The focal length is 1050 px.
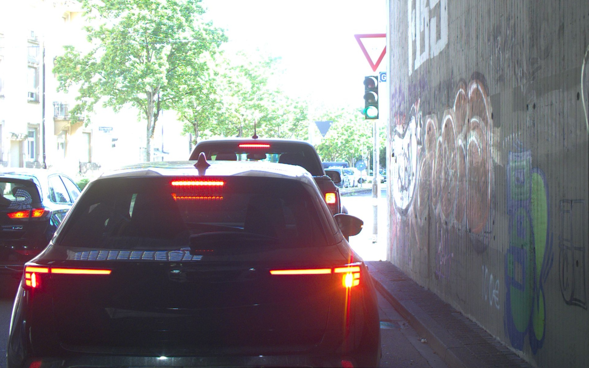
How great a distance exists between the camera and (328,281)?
468cm

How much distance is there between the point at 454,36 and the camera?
10826 millimetres

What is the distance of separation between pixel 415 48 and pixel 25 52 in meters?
46.6

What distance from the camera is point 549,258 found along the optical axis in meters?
7.11

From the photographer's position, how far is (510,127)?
8326 millimetres

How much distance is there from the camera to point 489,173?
9.11 metres

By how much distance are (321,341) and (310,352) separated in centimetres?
19

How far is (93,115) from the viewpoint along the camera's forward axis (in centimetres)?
6641

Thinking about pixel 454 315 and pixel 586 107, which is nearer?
pixel 586 107

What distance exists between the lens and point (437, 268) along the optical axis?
1197 centimetres

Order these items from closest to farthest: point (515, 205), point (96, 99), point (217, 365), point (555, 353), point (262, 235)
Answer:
point (217, 365), point (262, 235), point (555, 353), point (515, 205), point (96, 99)

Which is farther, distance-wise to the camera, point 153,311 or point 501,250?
point 501,250

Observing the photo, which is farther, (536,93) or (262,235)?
(536,93)

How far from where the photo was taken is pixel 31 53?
57.8 metres

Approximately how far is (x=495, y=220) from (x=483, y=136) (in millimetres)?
852

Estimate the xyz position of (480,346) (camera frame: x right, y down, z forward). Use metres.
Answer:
(1.50, 1.32, 8.37)

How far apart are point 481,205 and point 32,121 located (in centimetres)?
5117

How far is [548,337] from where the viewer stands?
23.2 feet

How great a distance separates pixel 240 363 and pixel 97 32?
6500 cm

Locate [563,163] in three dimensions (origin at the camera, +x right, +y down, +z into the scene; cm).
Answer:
(174, -11, 676)

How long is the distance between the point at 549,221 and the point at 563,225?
0.42 meters

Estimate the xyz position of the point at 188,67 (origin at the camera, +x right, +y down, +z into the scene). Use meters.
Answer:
(-6.03, -6.50, 60.73)

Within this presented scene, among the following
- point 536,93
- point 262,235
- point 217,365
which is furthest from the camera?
point 536,93
